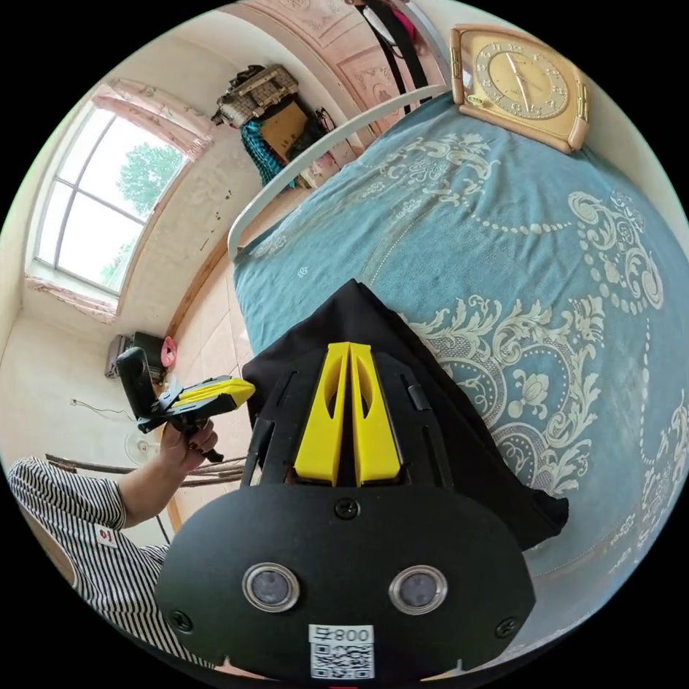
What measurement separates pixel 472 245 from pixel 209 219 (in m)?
2.442

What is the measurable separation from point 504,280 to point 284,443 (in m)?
0.257

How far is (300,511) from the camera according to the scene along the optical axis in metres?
0.042

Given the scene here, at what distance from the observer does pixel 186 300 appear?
2.126m

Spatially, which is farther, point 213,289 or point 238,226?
point 213,289

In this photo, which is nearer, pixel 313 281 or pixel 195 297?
pixel 313 281

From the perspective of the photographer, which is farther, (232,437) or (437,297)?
(232,437)

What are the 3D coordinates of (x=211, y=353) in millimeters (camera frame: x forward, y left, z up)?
(1530, 1137, -74)

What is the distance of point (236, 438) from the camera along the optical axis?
3.808ft

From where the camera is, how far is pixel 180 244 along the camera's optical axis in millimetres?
1655

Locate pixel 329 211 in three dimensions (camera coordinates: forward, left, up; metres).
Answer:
(0.357, 0.030, 0.262)

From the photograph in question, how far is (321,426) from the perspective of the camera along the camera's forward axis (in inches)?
2.80

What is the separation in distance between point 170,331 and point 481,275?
3337 mm

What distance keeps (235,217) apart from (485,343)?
2461 millimetres

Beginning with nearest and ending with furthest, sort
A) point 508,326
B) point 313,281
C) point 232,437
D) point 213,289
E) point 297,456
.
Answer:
point 297,456, point 508,326, point 313,281, point 232,437, point 213,289

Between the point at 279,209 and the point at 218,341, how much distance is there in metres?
1.265

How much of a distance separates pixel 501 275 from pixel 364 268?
7.13 inches

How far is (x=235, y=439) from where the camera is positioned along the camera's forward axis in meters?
1.166

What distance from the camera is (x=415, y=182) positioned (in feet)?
0.899

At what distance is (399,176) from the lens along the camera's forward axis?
294 millimetres

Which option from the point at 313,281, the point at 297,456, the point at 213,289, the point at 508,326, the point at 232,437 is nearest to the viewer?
the point at 297,456

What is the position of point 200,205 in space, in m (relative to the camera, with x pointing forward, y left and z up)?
(1.477, 1.452, 1.399)

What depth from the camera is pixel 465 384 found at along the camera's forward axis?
0.183 meters
